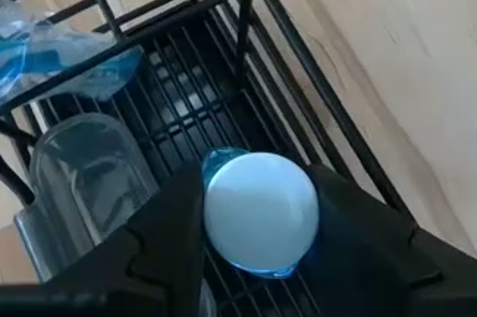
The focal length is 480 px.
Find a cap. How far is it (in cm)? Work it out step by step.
Position in the image: (260, 213)
Edge pixels: (260, 151), (260, 276)
Apparent size = 276 − 151 = 125 px
True size ≈ 2.3 cm
Depth = focal length × true size / apparent size = 480 × 2.3 / 125 = 8.8 cm
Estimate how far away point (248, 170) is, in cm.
9.2
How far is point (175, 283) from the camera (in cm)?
6.1
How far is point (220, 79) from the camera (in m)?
0.21
